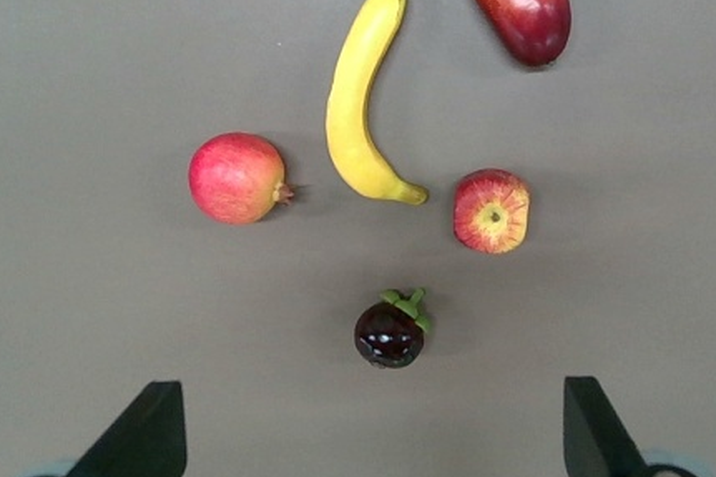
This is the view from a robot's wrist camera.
Asked which side of the red apple at <489, 196> the curved yellow banana at <359, 163> is on, which answer would be a lie, right or left?
right

Suppose the red apple at <489, 196> leans over sideways onto the curved yellow banana at <359, 163>. Which side of the red apple at <489, 196> should be propped, right or left, camera's view?
left

